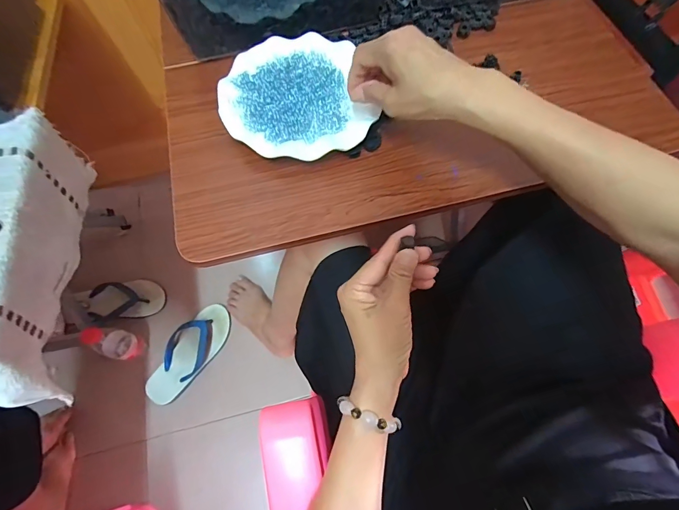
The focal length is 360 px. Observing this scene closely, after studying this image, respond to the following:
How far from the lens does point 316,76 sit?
418mm

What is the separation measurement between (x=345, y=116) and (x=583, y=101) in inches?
11.76

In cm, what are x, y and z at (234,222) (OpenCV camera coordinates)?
(-11.0, -3.4, 37.7)

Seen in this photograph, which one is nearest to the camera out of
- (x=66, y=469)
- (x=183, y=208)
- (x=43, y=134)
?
(x=183, y=208)

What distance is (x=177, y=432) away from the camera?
73.4 centimetres

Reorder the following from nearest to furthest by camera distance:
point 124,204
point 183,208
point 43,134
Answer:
point 183,208 < point 43,134 < point 124,204

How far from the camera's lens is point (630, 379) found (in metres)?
0.40

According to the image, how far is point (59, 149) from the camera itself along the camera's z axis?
50.2cm

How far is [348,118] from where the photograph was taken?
0.40 metres

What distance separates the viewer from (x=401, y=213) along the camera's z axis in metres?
0.38

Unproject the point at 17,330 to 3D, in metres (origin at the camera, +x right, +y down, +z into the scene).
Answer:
(-0.345, 0.081, 0.385)

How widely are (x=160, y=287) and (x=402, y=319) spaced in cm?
74.2

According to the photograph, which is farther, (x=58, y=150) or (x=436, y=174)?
(x=58, y=150)

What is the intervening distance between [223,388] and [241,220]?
54.6 cm

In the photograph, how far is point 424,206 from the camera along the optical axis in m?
0.38

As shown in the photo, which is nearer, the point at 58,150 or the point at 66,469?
the point at 58,150

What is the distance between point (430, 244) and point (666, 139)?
0.52m

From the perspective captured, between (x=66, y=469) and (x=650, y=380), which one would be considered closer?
(x=650, y=380)

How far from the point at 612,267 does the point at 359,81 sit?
1.203 ft

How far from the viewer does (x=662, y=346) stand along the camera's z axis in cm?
41.6

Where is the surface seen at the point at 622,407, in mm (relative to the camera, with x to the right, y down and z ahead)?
(310, 167, 393)

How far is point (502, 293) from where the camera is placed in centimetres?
46.2

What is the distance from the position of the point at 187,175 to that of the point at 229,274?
1.687ft
